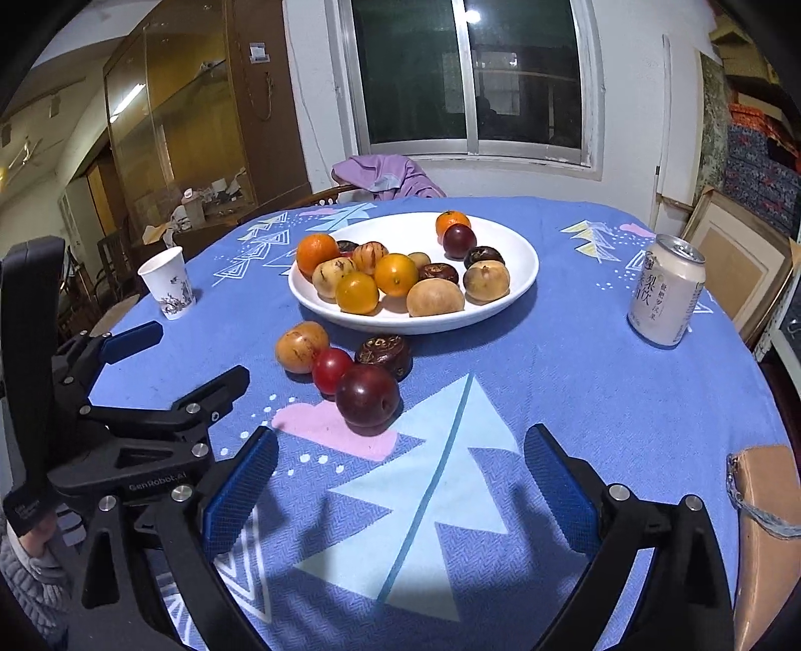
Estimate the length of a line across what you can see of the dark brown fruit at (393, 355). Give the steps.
Actual span ~ 3.8 cm
Edge pixels: (363, 342), (411, 363)
Span in the image = sqrt((411 - 363)**2 + (363 - 342)**2) = 52 px
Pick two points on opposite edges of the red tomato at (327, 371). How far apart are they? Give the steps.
Actual span ~ 3.1 cm
Edge pixels: (317, 387), (341, 349)
Span in the image = sqrt((341 - 317)**2 + (387 - 349)**2) = 45 px
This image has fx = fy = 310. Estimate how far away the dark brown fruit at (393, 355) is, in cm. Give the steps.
Distance = focal length * actual span / span in the image = 310 * 3.8 / 52 = 22.7 cm
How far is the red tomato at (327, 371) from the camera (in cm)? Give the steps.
Distance = focal length * actual span / span in the image = 310 * 3.1 / 45 = 21.4 cm
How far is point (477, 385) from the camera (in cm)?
21.2
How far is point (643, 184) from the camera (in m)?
0.92
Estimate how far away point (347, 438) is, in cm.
19.0
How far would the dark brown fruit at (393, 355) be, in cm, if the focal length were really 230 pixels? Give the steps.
Distance = focal length * actual span / span in the image = 230 * 3.8 / 52 = 16.8 cm
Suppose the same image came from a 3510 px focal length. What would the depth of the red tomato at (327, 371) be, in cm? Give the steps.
Distance = focal length * actual span / span in the image = 3510 * 3.1 / 45 = 241.8 cm
